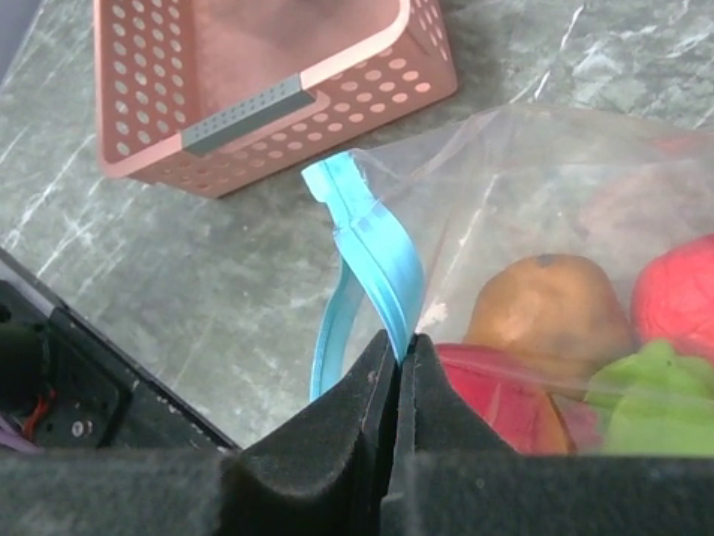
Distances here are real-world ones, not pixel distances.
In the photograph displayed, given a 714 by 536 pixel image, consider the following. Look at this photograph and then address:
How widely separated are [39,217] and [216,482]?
591 mm

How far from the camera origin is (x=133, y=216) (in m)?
0.502

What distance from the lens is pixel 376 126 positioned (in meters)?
0.387

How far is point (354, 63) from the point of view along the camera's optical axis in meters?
0.312

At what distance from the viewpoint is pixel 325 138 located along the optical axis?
1.289ft

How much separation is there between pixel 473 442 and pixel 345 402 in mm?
24

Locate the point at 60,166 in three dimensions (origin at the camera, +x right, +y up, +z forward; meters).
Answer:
(-0.243, 0.084, 0.564)

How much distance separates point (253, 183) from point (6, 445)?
26.0 centimetres

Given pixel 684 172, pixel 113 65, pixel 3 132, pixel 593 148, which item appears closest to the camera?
pixel 684 172

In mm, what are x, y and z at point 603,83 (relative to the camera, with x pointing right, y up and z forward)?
(130, 97, 327)

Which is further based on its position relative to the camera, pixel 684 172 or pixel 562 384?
pixel 684 172

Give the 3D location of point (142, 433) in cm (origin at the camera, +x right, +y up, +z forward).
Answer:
(-14.0, -10.9, 44.7)

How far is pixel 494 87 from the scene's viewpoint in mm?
362

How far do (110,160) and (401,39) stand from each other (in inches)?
7.70

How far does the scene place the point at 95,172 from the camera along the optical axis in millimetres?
537

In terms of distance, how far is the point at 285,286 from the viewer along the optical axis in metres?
0.412

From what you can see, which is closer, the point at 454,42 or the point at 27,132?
the point at 454,42

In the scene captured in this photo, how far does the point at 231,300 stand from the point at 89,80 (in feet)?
0.868

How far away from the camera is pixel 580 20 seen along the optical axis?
342 millimetres

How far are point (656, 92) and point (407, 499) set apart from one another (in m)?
0.332

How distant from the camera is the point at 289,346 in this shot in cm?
40.1

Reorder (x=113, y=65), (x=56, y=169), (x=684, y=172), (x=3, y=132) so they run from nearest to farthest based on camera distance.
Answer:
(x=684, y=172), (x=113, y=65), (x=56, y=169), (x=3, y=132)

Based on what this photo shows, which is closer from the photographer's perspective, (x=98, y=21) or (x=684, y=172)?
(x=684, y=172)
